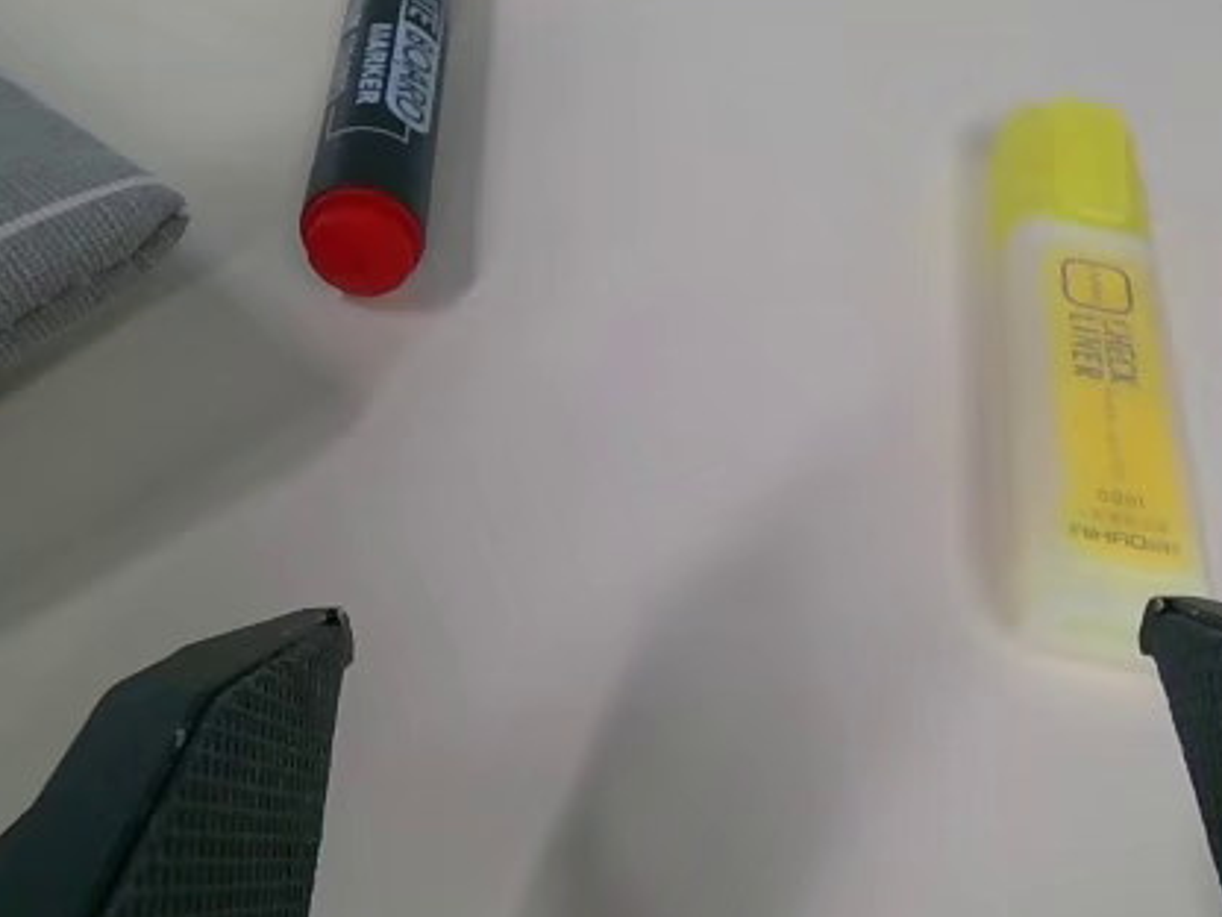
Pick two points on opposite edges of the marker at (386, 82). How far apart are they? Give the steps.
Actual size ≈ 1.8 cm
Edges: (332, 75), (442, 91)
Size in pixels = √((442 - 332)² + (91 - 75)²) = 111 px
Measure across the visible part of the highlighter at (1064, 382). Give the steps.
Actual size ≈ 2.6 cm
Edges: (1002, 385), (1169, 379)
Size in pixels = √((1169 - 1002)² + (385 - 379)²) = 167 px
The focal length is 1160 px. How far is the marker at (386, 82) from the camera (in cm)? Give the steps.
Distance = focal length · actual size / size in pixels = 1160 · 1.8 / 111 = 18.8 cm
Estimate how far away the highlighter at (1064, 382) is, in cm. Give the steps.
Distance = focal length · actual size / size in pixels = 1160 · 2.6 / 167 = 18.1 cm
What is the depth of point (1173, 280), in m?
0.21
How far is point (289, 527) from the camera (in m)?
0.16
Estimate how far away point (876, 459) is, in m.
0.18
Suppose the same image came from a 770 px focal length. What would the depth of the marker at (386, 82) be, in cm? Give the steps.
Distance = focal length · actual size / size in pixels = 770 · 1.8 / 111 = 12.5 cm
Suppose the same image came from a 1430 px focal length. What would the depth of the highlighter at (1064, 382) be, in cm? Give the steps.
Distance = focal length · actual size / size in pixels = 1430 · 2.6 / 167 = 22.3 cm
